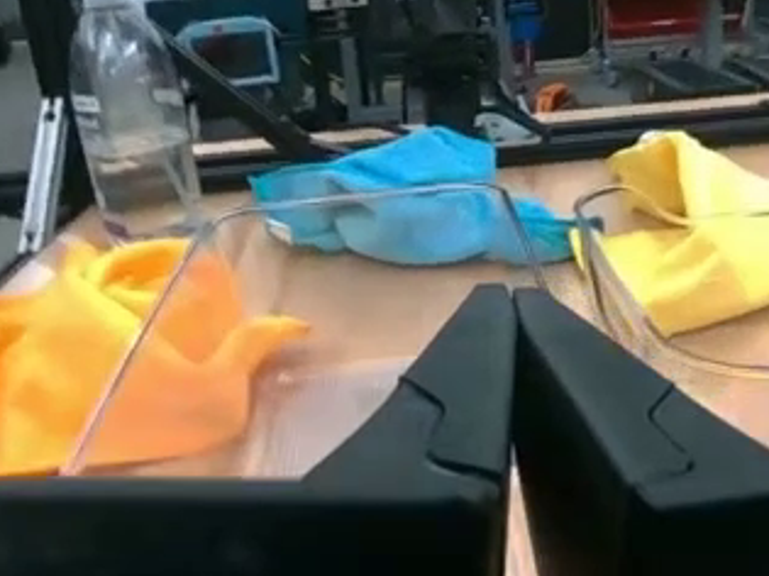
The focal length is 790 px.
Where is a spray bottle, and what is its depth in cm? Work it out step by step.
Pixel: (130, 113)
Edges: (72, 96), (174, 70)
Size in pixels = √((174 − 72)² + (96 − 70)²) = 105 px
True size ≈ 7.7 cm
Distance from the camera = focal length × true size ÷ size in pixels = 790 × 7.7 ÷ 105 = 57.9 cm
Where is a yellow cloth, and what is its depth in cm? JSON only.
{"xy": [716, 269], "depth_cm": 43.7}
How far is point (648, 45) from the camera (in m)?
4.217
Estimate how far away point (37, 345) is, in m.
0.407
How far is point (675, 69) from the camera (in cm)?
245.8
